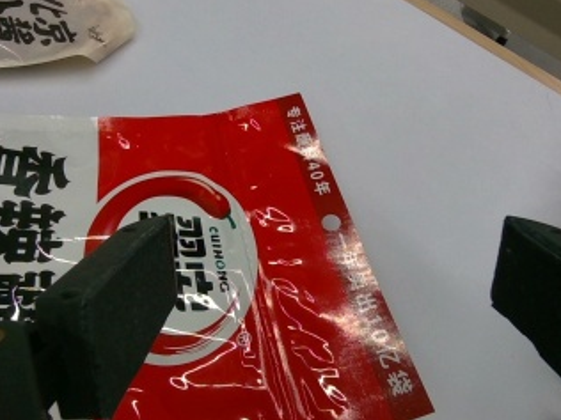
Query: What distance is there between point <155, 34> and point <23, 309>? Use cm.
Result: The Euclidean distance from point <155, 34> to point <23, 309> measures 17.6 centimeters.
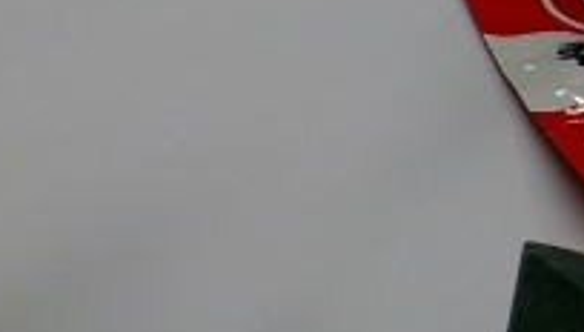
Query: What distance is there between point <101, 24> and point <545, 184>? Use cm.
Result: The Euclidean distance from point <101, 24> to point <545, 184> measures 19.5 centimeters.
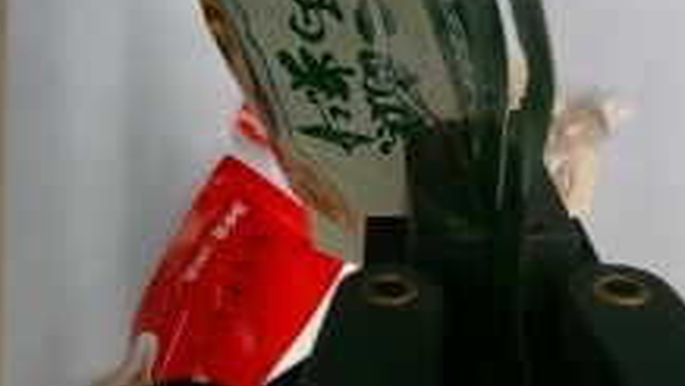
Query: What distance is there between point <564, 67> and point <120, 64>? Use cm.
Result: The Euclidean distance from point <564, 67> to point <120, 64> measures 20.6 centimeters.
